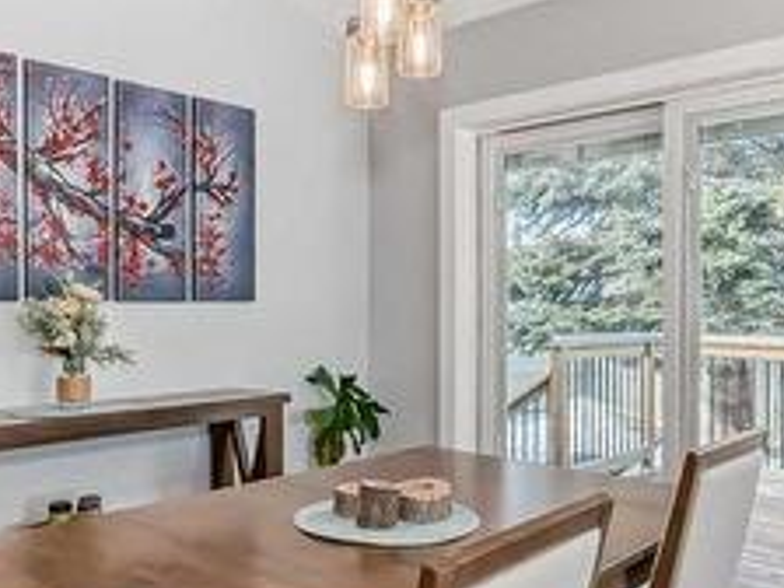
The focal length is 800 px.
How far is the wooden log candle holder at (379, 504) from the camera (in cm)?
144.5
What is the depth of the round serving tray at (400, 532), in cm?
144.0
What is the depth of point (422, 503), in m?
1.491
